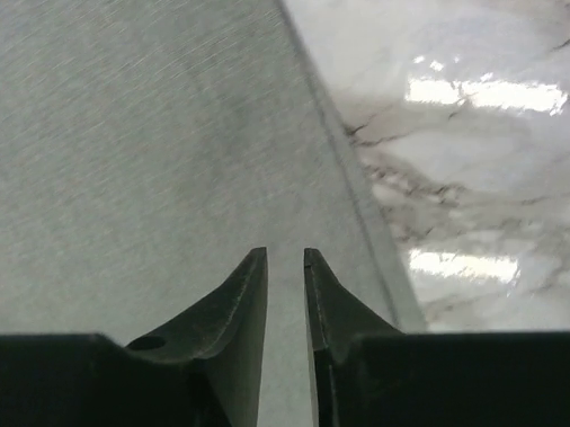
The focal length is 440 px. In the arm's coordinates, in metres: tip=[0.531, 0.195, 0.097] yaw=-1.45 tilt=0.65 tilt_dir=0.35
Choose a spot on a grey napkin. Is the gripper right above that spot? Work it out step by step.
Grey napkin: at (140, 131)
Going straight down, the gripper lands at: (314, 206)
Error right in the picture ≈ -0.086 m
Error up in the picture ≈ 0.037 m
Picture right, in the arm's axes = (cos(yaw), sin(yaw)) = (cos(-1.45), sin(-1.45)) = (0.121, -0.993)
Picture up, in the arm's axes = (-sin(yaw), cos(yaw)) = (0.993, 0.121)
Move = error right · picture right + error up · picture up = -0.086 · (0.121, -0.993) + 0.037 · (0.993, 0.121) = (0.026, 0.090) m
Goal = tip + move = (0.531, 0.195) + (0.026, 0.090) = (0.557, 0.285) m
Distance to move = √(0.026² + 0.090²) = 0.094 m
Lined up (within 0.02 m)? 0.094 ≥ 0.02, so no
